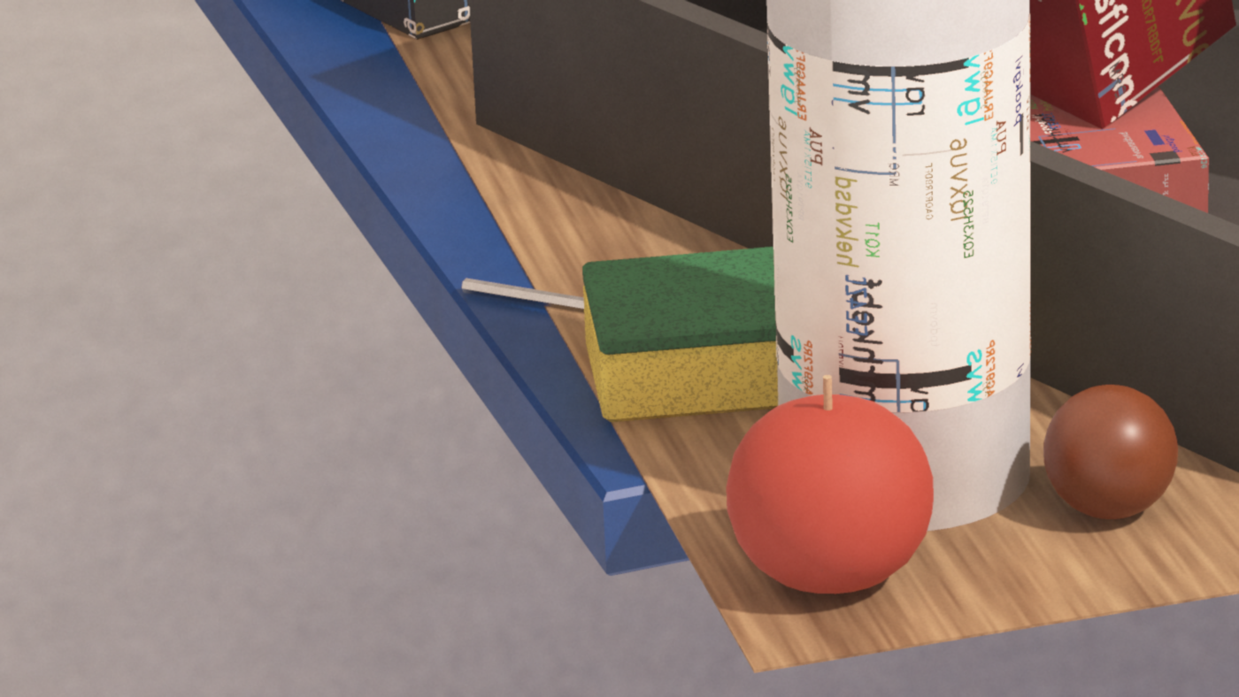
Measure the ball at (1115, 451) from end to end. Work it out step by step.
Real size ~ 3.9 cm
Endpoints: (1043, 451), (1177, 451)
Apparent size = 1177 - 1043 = 134 px
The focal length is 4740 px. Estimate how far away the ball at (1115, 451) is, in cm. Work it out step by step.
Distance = focal length * real size / apparent size = 4740 * 3.9 / 134 = 138.0 cm
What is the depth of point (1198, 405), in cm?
144.1
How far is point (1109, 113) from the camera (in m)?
1.60
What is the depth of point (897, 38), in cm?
134.1
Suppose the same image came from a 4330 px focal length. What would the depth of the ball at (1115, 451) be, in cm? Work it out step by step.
Distance = focal length * real size / apparent size = 4330 * 3.9 / 134 = 126.0 cm
